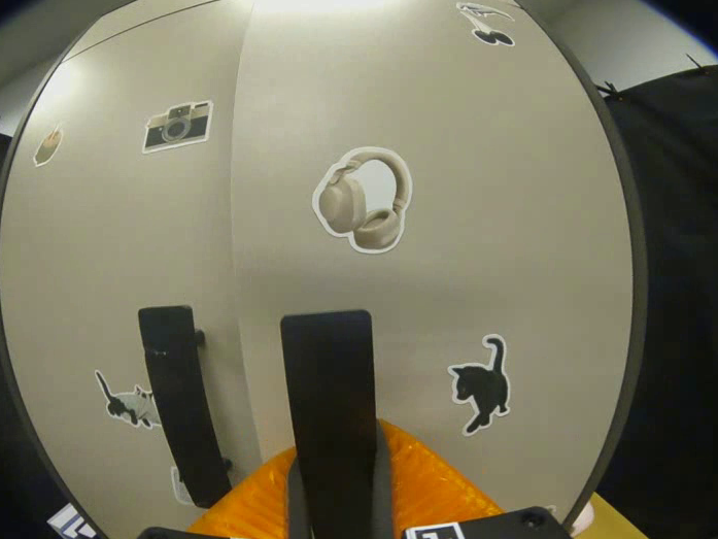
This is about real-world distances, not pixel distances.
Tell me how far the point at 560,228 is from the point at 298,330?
161 millimetres

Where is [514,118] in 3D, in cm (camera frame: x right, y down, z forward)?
(9.8, -11.0, 17.0)

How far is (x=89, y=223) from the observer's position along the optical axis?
19.7cm

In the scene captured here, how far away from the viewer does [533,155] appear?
170mm

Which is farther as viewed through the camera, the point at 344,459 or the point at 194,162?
the point at 194,162

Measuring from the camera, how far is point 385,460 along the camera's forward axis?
0.334ft

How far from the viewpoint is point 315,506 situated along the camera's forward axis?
0.10m

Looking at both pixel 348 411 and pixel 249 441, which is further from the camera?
pixel 249 441

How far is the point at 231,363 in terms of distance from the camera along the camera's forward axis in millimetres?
197

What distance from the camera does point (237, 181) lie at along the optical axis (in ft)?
0.53

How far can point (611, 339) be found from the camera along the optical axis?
0.17 meters

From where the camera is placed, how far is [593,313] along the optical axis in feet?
0.55

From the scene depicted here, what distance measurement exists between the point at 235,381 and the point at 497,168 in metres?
0.22

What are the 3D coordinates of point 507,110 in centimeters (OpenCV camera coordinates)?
(9.3, -11.6, 17.0)

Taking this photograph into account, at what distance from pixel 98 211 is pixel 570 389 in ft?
1.21

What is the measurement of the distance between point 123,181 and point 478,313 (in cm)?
26.9

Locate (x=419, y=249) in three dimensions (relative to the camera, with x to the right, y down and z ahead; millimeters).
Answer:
(30, -11, 163)

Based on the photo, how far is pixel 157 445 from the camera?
184 millimetres

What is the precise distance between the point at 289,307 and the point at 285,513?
0.10 metres

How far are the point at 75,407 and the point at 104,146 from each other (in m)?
0.26
